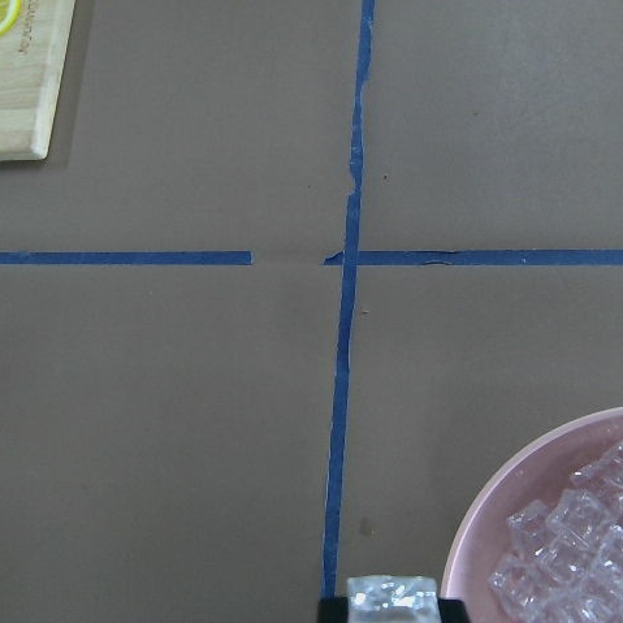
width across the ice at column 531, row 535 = 2.3 cm
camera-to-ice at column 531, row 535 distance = 32.1 cm
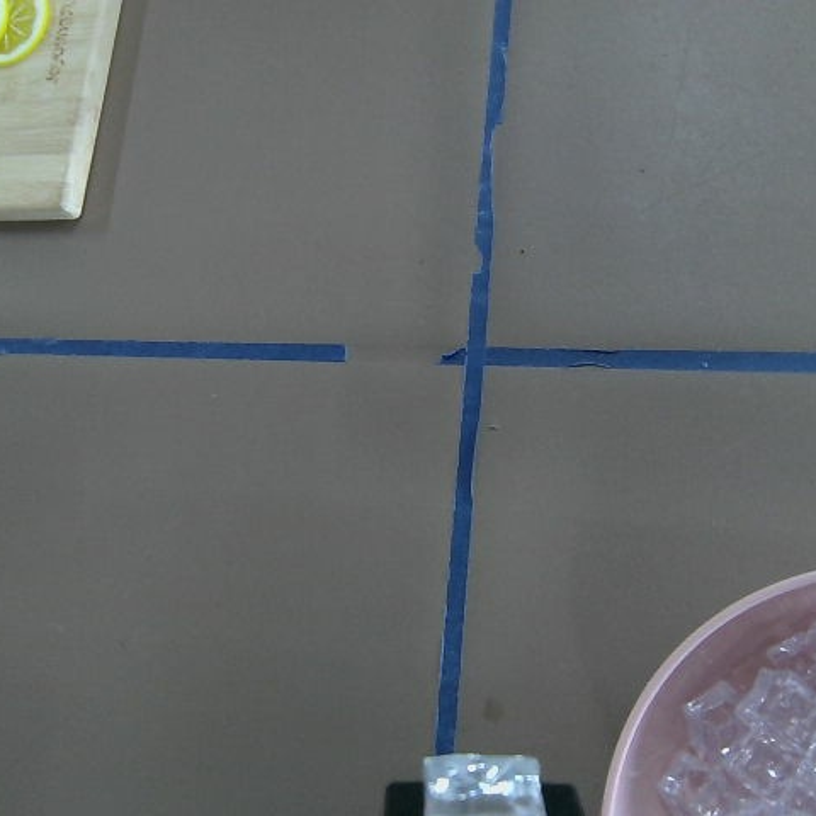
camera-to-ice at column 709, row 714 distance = 32.2 cm
